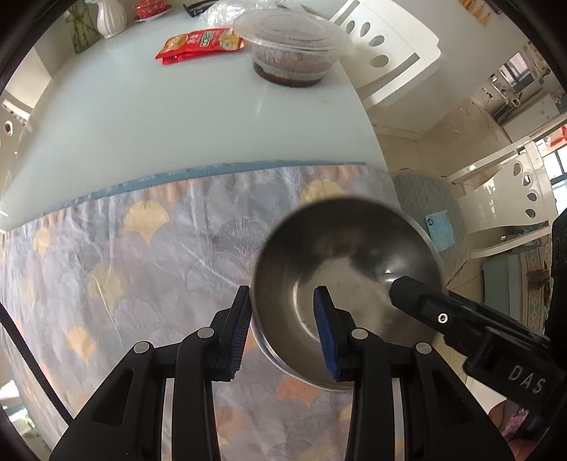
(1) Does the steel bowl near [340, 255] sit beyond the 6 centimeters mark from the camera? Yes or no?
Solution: Yes
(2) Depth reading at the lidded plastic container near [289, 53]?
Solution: Approx. 19.3 centimeters
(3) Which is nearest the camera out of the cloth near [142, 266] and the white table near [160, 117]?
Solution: The cloth
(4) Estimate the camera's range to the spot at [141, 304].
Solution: Approx. 16.8 centimeters
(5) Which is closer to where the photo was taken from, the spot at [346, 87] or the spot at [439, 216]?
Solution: The spot at [346, 87]
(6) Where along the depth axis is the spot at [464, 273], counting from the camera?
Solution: Approx. 100.5 centimeters
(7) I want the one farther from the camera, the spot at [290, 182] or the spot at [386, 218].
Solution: The spot at [290, 182]
